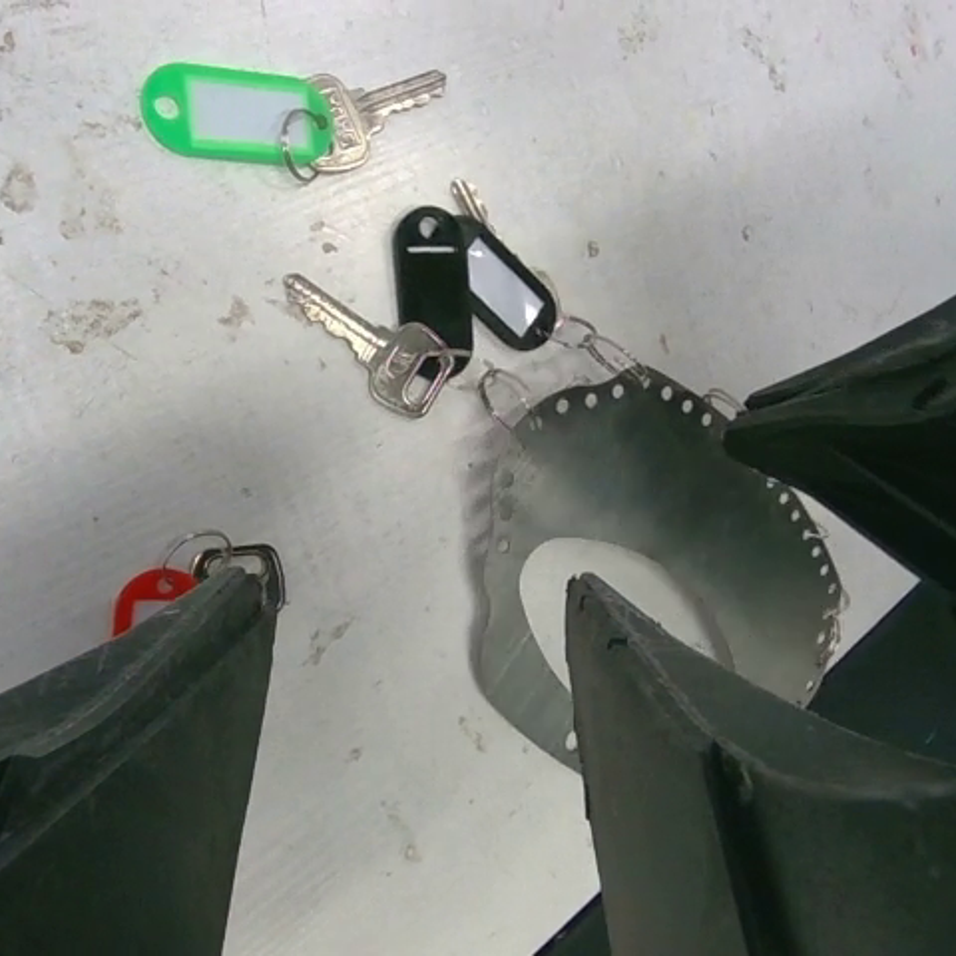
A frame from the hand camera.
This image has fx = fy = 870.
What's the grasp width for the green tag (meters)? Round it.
Best guess: 0.02 metres.

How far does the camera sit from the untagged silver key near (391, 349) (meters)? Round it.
Close to 0.24 metres.

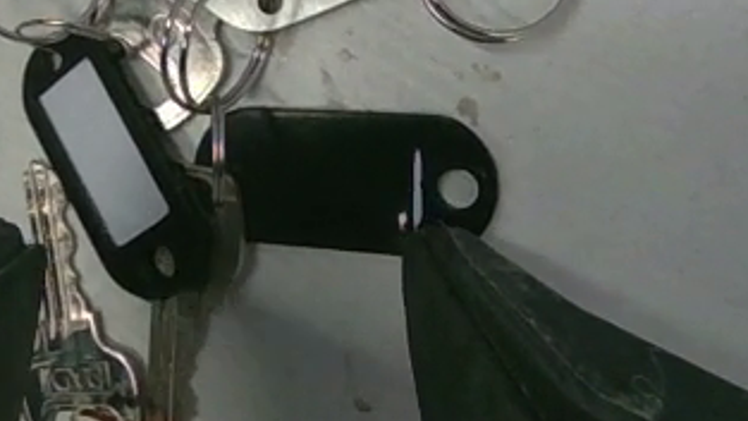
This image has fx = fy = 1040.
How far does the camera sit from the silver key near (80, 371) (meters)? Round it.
Close to 0.18 metres.

